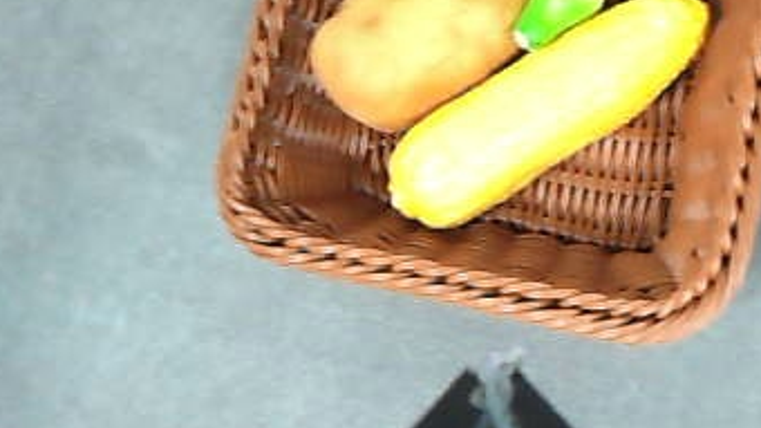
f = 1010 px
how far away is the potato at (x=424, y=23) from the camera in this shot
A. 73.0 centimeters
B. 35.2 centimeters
B
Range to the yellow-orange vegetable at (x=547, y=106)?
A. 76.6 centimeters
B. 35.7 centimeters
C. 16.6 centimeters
B
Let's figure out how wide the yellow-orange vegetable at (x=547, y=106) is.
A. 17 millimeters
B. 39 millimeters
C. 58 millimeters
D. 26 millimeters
B
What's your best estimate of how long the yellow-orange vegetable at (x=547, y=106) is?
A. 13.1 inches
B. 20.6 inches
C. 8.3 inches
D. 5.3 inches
D
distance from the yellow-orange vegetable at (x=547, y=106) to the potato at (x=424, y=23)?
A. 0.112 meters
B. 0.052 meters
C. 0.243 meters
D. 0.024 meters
B
